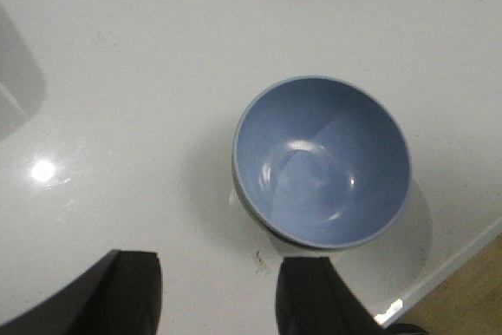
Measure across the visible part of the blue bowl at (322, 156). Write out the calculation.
Physical size ≈ 13.1 cm
Edge pixels: (233, 162), (409, 162)
Apparent size = 409 - 233 = 176 px
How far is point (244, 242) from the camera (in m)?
0.361
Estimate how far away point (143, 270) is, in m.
0.106
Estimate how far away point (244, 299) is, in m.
0.347
